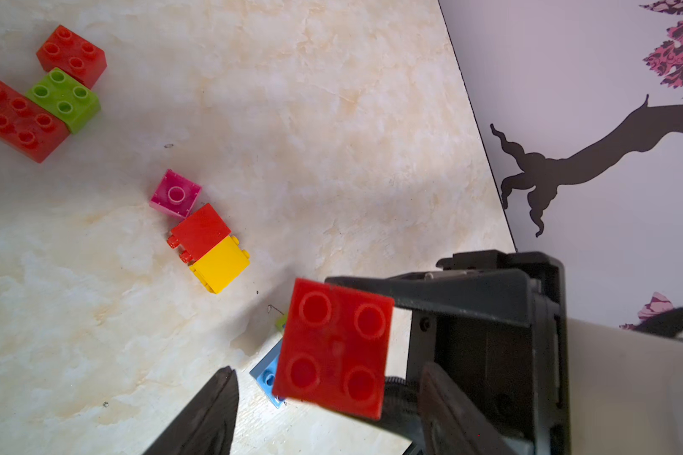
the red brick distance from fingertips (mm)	20
